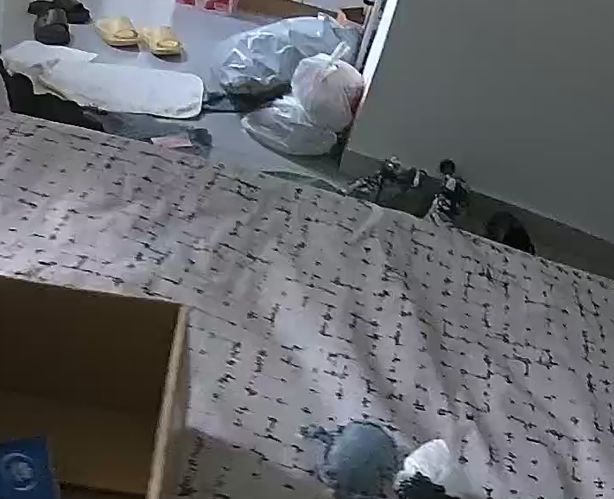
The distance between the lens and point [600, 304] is 0.65 m.
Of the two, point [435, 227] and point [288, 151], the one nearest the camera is point [435, 227].
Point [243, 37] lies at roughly 1.76 m from the camera.
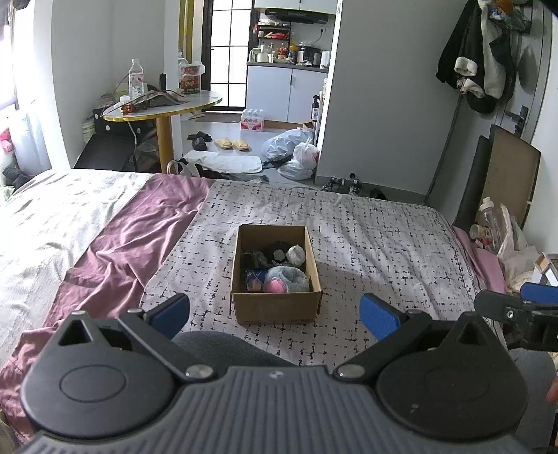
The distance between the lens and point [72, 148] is 1.20 m.
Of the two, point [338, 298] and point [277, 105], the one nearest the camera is point [338, 298].
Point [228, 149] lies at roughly 2.22 m from the camera.
